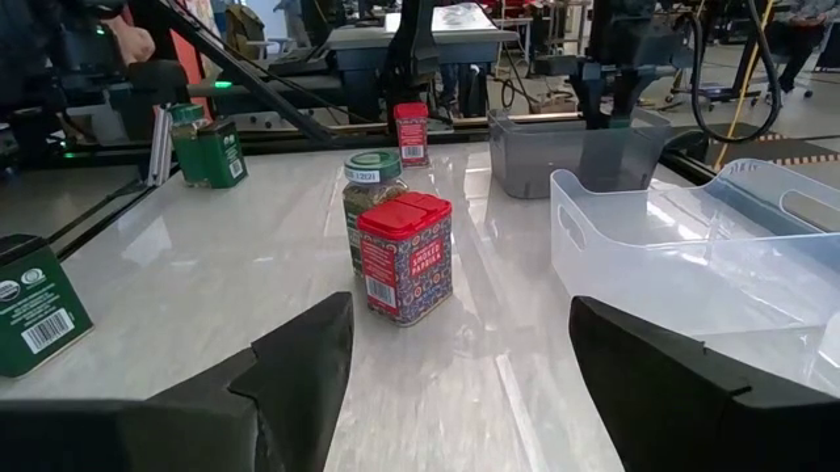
(1) Should someone behind the camera, looking the same way, grab the box at (45, 320) with their right or left hand to avoid reaching across their body?
Solution: left
(2) Moving the box at (45, 320) away from the photo's centre by pushing: which side is the pusher on, right or left?
Solution: right
(3) If I widen the canvas only on the side where the green-lidded spice jar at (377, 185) lies relative to the gripper, do I extend the left or right edge?
Solution: left
